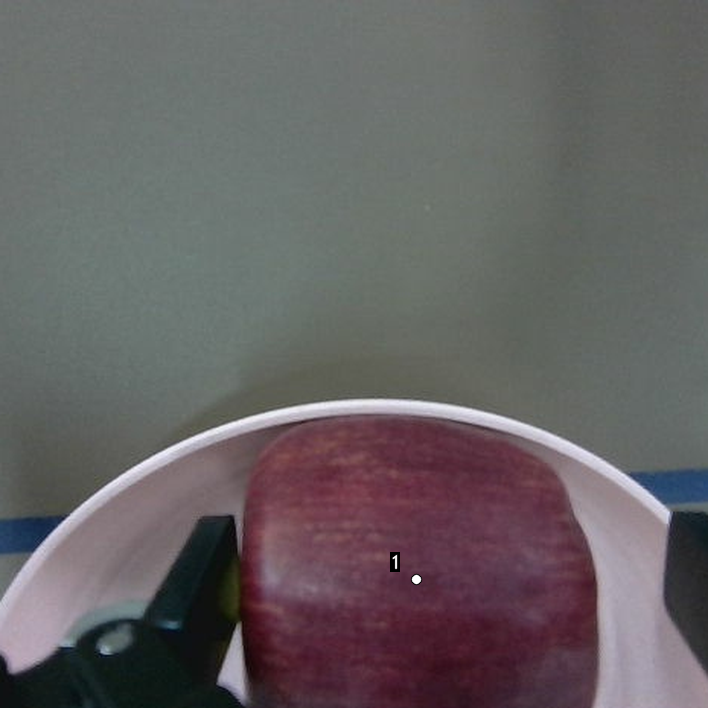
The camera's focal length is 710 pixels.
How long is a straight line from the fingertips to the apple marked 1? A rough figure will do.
36 millimetres

